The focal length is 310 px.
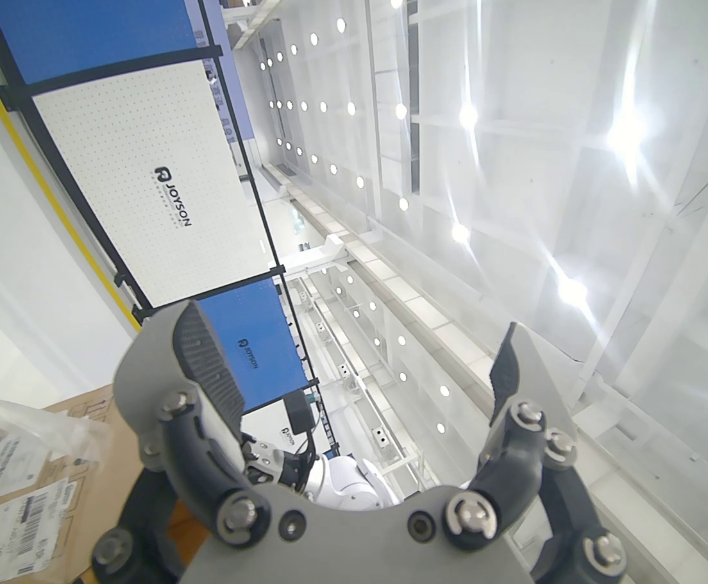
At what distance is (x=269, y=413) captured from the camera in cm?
341.7

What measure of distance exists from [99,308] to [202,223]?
0.859 metres

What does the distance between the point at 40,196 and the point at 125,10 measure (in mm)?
1092

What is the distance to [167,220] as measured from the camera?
2.128 meters

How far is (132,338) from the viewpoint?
2.128 metres

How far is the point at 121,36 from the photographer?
1.605m

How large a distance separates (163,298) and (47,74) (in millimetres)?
1471

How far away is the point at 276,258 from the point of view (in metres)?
2.623

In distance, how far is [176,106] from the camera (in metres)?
1.859

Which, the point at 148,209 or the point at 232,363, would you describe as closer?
the point at 148,209

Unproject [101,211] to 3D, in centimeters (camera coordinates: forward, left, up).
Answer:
(195.1, 162.6, 51.9)

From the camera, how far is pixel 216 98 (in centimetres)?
192.3

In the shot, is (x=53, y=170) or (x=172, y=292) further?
(x=172, y=292)

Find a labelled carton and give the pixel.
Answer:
[6, 504]

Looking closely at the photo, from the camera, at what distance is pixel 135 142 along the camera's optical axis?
1856 mm

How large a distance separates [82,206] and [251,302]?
1302mm

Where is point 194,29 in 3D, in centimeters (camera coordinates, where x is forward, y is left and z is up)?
(172.3, 90.4, 148.9)
